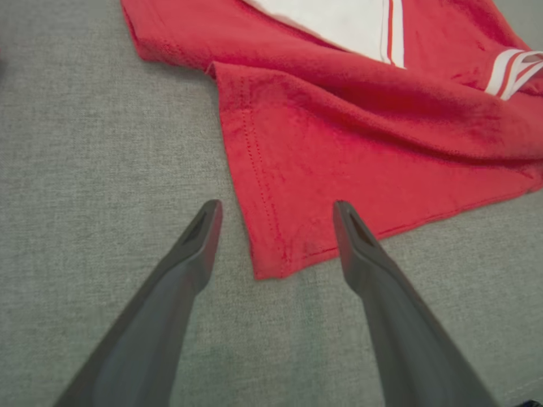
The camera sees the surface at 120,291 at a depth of 11.8 centimetres.
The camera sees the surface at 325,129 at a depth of 15.7 centimetres.
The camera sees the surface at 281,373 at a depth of 12.3 centimetres.
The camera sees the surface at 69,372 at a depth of 10.7 centimetres.
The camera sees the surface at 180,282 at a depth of 7.4 centimetres.
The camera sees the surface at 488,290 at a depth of 15.3 centimetres.
